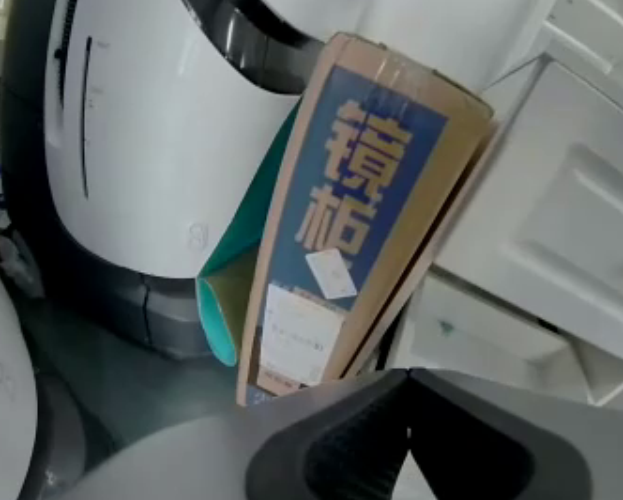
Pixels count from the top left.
Note to self: check how much farther the surface at (229,290) is from the camera than the surface at (314,140). I need it in cm. Digits only.
=> 21.5
Could you figure out which of the surface at (535,309) and the surface at (592,275) is farther away?
=> surface at (535,309)
I need to know if the surface at (258,354) is closer than 60 cm to the camera. (Y/N)
=> Y
Which has the lower depth value, the surface at (451,12) or the surface at (411,222)?
=> surface at (411,222)
How far does the surface at (229,290) sit from the surface at (258,354), in cm? Digits only.
=> 10.8
need distance the surface at (535,309) to the surface at (592,275)
I need it in cm. Digits only.
=> 7.1
